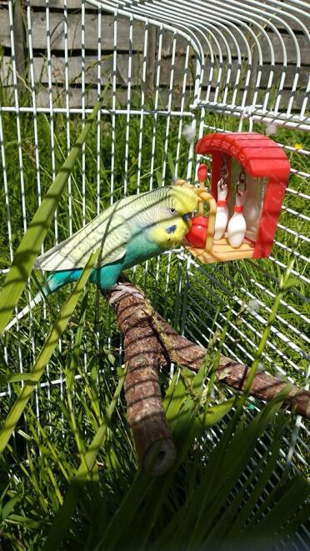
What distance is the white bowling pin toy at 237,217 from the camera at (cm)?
53.3 cm
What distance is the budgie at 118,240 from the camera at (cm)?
52.7 cm
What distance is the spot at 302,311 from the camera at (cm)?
70.6 cm
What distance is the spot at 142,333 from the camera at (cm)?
48.4 cm
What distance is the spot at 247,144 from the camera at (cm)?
49.7 cm
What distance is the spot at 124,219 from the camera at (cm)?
53.1 cm
